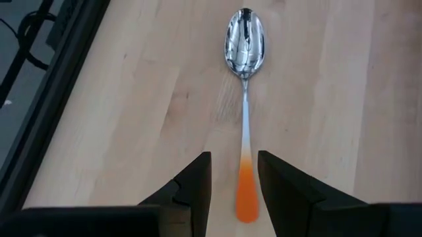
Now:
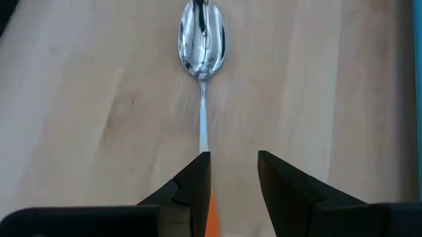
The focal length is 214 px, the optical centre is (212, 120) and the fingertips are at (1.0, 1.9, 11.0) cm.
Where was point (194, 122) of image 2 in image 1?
[238, 114]
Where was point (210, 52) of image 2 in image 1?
[252, 55]
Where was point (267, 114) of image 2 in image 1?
[300, 108]
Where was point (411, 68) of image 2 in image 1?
out of view
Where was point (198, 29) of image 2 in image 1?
[242, 37]
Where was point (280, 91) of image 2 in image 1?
[313, 87]
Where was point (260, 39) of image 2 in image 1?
[296, 41]
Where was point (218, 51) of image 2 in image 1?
[258, 54]
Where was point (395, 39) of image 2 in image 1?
out of view
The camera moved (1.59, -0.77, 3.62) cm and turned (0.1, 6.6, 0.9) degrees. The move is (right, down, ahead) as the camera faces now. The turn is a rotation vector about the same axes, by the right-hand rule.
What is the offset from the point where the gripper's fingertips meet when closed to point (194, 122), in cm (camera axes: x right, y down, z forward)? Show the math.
Match in image 1: (238, 114)
Lens distortion: small
Without the rotation = (238, 114) rotated by (-0.1, -6.6, -0.9) degrees = (213, 114)
Shift in x = 213 - 194 = 19 px
Pixels from centre = 213 - 212 = 1 px
Depth = (focal length × move right - pixels from centre × move ahead) / shift = (214 × 1.59 - 1 × 3.62) / 19 = (340.26 - 3.62) / 19 = 336.64 / 19 = 17.7 cm
Right of the camera = (x - centre x) × depth / focal length = (194 - 212) × 17.7 / 214 = -1.5 cm
Down from the camera = (y - centre y) × depth / focal length = (122 - 120) × 17.7 / 214 = 0.2 cm
From the fingertips = (right, down, depth) - fingertips = (-1.5, 0.2, 17.7) - (1.0, 1.9, 11.0) = (-2.5, -1.7, 6.7) cm
Between the fingers? no
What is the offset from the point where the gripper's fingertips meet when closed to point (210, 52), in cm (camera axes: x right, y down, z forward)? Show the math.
Match in image 1: (252, 55)
Lens distortion: small
Without the rotation = (252, 55) rotated by (-0.1, -6.6, -0.9) degrees = (226, 56)
Shift in x = 226 - 210 = 16 px
Pixels from centre = 226 - 212 = 14 px
Depth = (focal length × move right - pixels from centre × move ahead) / shift = (214 × 1.59 - 14 × 3.62) / 16 = (340.26 - 50.68) / 16 = 289.58 / 16 = 18.1 cm
Right of the camera = (x - centre x) × depth / focal length = (210 - 212) × 18.1 / 214 = -0.2 cm
Down from the camera = (y - centre y) × depth / focal length = (52 - 120) × 18.1 / 214 = -5.8 cm
From the fingertips = (right, down, depth) - fingertips = (-0.2, -5.8, 18.1) - (1.0, 1.9, 11.0) = (-1.2, -7.7, 7.1) cm
Between the fingers? no
